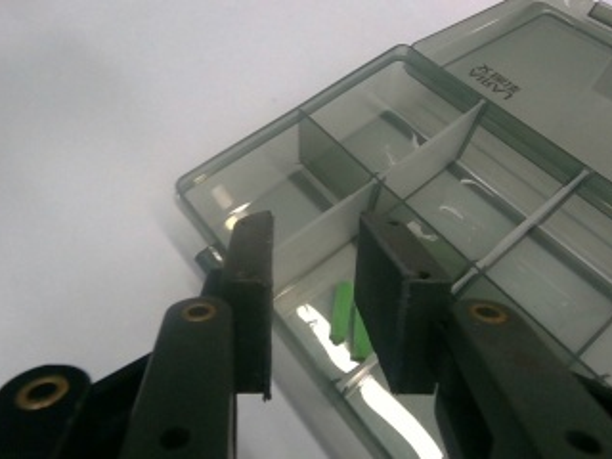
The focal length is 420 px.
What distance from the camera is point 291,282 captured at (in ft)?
0.597

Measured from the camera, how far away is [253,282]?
0.074 m

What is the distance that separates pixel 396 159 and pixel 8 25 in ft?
0.918

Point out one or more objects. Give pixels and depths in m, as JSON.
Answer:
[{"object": "box", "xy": [284, 144], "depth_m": 0.191}]

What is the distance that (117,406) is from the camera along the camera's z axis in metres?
0.060

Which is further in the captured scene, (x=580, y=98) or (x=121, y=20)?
(x=121, y=20)

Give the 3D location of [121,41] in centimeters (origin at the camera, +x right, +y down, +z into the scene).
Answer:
(-12.2, -12.5, 26.5)

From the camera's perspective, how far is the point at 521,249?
0.633ft

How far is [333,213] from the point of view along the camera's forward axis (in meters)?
0.157

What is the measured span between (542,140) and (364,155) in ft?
0.260

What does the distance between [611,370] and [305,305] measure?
106 millimetres

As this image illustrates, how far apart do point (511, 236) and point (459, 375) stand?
3.86 inches

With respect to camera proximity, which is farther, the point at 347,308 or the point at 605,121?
the point at 605,121

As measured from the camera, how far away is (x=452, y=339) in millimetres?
71

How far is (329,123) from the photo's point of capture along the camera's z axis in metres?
0.204

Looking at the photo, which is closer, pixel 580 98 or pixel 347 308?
pixel 347 308

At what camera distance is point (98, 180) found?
0.213 metres

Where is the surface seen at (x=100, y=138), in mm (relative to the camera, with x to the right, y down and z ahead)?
(-116, -51, 227)
